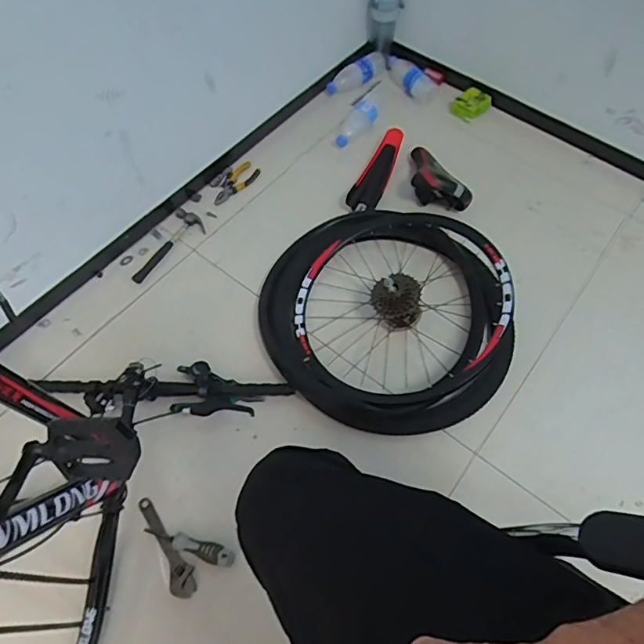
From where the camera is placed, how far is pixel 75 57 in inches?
37.92

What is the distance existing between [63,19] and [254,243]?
1.962ft

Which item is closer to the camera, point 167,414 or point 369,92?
point 167,414

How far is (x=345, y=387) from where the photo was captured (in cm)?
103.1

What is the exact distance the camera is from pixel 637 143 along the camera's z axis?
4.007 feet

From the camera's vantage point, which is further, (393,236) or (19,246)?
(393,236)

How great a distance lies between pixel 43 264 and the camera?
41.81 inches

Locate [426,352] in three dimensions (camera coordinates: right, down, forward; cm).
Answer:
(20.9, 6.2, 102.7)

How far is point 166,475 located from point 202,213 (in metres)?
0.637

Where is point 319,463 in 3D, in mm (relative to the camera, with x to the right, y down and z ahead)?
(-3, 149, 541)

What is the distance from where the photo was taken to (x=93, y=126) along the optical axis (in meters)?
1.053

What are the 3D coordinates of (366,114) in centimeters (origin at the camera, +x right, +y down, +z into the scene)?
(11.8, -55.3, 137.3)

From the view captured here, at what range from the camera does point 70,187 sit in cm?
106.7

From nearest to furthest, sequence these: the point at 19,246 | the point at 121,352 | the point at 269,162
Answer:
1. the point at 19,246
2. the point at 121,352
3. the point at 269,162

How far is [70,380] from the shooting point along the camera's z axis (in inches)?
41.56

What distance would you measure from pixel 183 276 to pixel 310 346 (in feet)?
1.138

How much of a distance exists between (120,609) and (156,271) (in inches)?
27.22

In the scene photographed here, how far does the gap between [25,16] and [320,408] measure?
861 mm

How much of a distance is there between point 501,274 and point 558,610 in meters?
0.760

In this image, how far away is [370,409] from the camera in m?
1.014

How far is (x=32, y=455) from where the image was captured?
52.7 cm

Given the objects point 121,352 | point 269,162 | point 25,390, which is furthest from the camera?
point 269,162

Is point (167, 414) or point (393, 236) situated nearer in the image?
point (167, 414)
